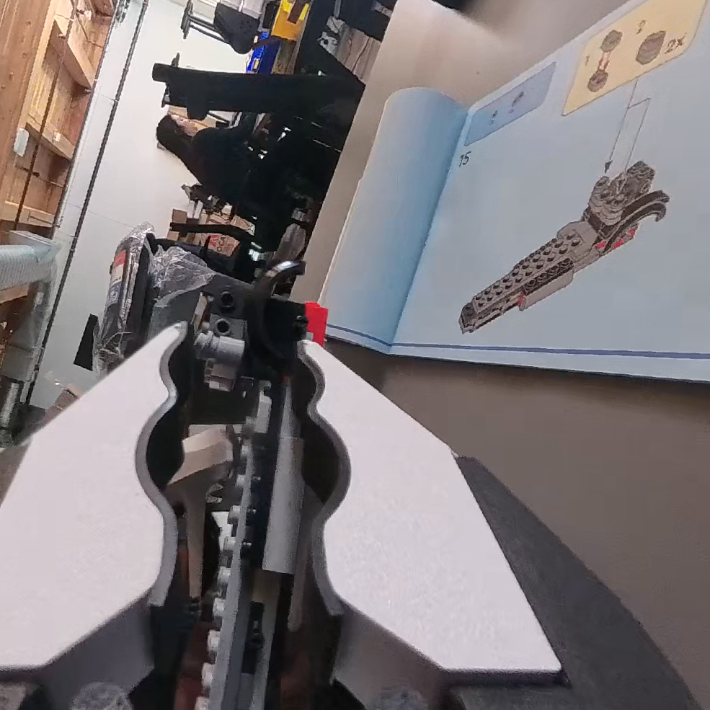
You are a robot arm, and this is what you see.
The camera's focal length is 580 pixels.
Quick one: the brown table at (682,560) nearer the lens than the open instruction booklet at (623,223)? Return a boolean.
true

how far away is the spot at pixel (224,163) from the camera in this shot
approx. 328.2 cm

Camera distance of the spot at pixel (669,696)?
approx. 6.8 cm

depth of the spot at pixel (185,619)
approx. 16.8 cm

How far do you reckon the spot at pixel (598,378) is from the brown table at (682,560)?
approx. 5.4 cm

